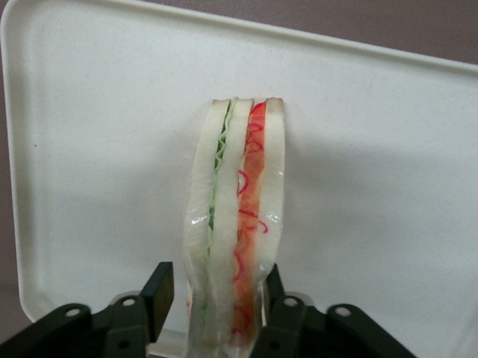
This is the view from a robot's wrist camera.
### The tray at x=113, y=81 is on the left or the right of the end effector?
left

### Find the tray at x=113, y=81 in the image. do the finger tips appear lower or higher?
Lower

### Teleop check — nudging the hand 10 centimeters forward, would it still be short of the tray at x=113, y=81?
No

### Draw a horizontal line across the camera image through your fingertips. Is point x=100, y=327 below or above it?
Below

